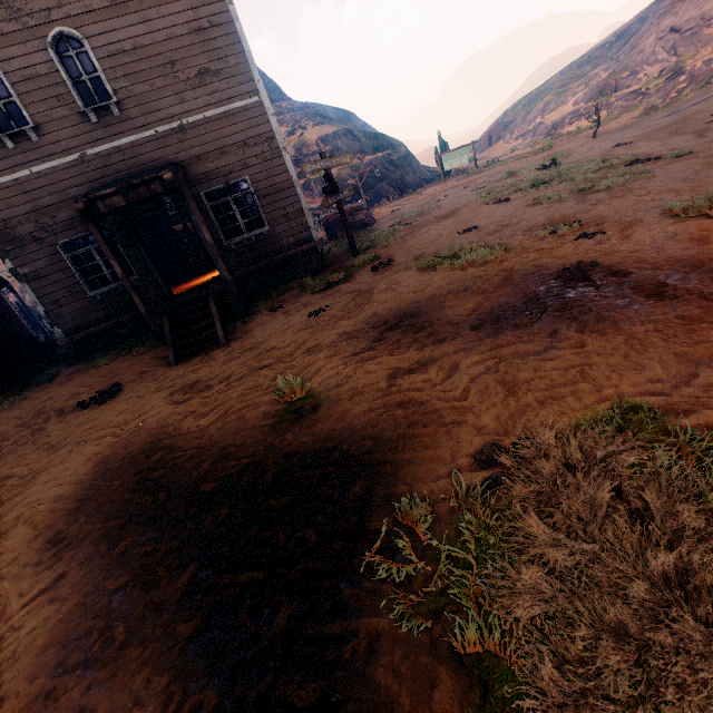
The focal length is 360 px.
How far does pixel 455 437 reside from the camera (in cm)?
304

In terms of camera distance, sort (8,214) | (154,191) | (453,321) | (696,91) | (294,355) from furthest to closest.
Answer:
(696,91) → (8,214) → (154,191) → (294,355) → (453,321)

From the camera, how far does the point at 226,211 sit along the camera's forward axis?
16.2 metres

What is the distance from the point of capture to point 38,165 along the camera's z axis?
8906 millimetres

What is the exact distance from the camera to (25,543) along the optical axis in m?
3.73

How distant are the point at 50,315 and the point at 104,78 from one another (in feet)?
20.6

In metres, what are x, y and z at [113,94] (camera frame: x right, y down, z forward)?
(-6.03, -6.50, 8.84)

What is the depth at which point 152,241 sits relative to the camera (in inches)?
666

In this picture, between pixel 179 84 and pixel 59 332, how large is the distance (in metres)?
7.52

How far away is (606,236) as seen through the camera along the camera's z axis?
20.6 feet

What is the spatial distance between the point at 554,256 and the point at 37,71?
1220cm

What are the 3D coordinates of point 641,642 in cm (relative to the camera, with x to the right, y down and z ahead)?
(104, 105, 131)

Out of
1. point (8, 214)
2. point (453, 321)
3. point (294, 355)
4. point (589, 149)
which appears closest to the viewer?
point (453, 321)

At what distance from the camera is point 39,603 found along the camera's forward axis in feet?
9.62

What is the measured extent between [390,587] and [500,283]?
516 centimetres

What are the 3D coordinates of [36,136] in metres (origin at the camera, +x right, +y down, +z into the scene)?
(-7.81, -5.36, 8.69)

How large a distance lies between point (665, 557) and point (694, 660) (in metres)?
0.37

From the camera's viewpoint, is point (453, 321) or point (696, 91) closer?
point (453, 321)

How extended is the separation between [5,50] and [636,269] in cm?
1355

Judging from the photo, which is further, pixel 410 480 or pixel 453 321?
pixel 453 321

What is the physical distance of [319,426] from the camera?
152 inches

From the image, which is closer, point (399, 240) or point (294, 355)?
point (294, 355)

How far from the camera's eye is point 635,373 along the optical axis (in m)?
3.09
